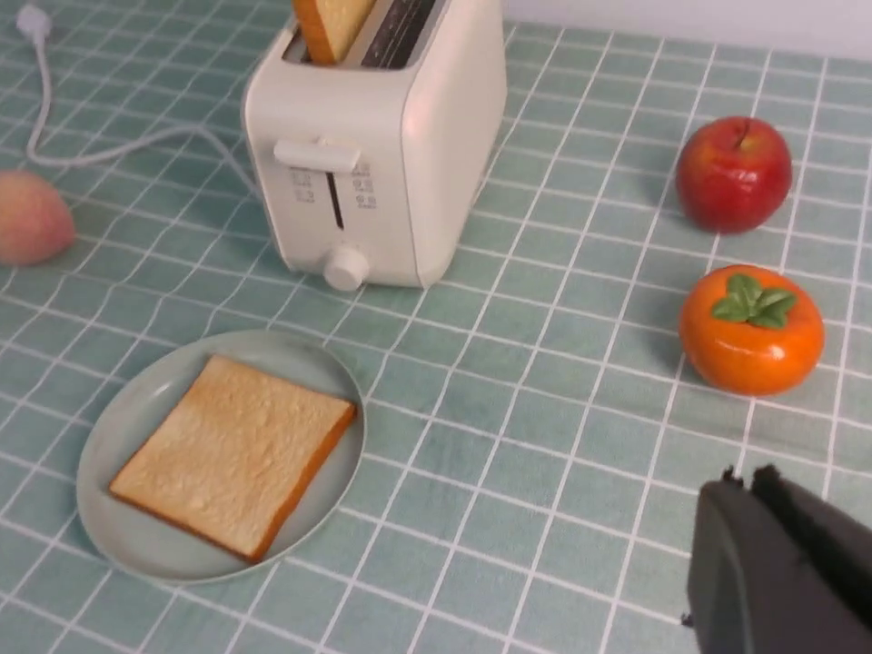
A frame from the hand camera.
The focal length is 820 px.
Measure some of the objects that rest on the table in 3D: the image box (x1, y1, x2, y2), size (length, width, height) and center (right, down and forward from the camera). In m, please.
orange persimmon: [679, 264, 825, 396]; [0.080, 0.069, 0.058]; [0.194, 0.010, 0.521] m
gray plate: [76, 331, 366, 583]; [0.187, 0.170, 0.017]; [-0.139, 0.078, 0.538] m

